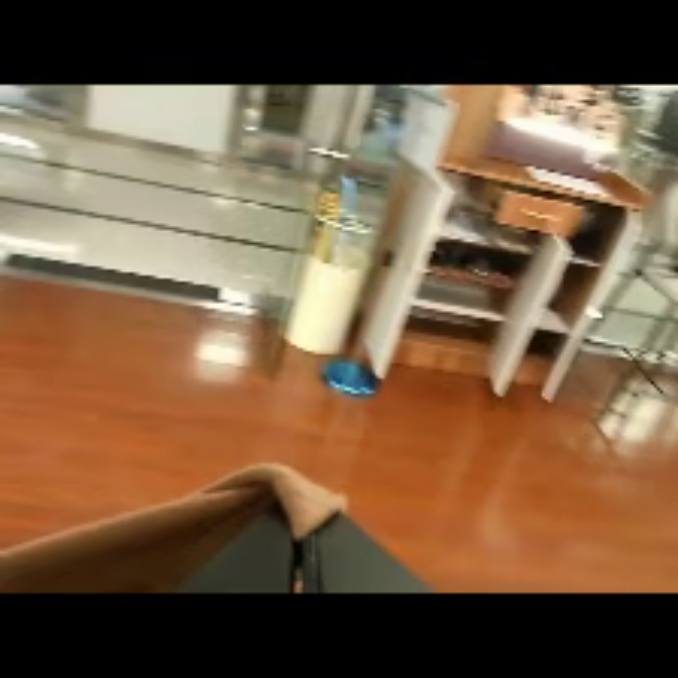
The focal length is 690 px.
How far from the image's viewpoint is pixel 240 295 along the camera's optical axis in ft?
9.06

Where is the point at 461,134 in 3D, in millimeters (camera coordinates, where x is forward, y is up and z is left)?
(2202, 768, -530)

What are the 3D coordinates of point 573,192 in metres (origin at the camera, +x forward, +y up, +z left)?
(2.227, 0.592, -0.894)

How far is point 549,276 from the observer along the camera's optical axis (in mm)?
2344

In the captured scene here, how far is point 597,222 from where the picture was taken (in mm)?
2319

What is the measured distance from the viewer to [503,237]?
7.725 feet

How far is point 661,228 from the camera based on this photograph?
243.1cm

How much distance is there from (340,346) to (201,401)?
712 millimetres

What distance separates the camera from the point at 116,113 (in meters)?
2.40

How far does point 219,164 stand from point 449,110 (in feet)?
2.75

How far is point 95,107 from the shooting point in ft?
7.82

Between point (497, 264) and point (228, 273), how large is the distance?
3.342 feet

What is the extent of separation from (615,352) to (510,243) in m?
0.86

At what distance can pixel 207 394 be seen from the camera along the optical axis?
2.19m

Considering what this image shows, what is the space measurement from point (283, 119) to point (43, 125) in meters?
0.83

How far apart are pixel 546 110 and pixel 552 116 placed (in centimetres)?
3.0

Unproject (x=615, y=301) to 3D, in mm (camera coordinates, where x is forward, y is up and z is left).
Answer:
(2714, 296, -1255)

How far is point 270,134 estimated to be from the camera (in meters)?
2.46
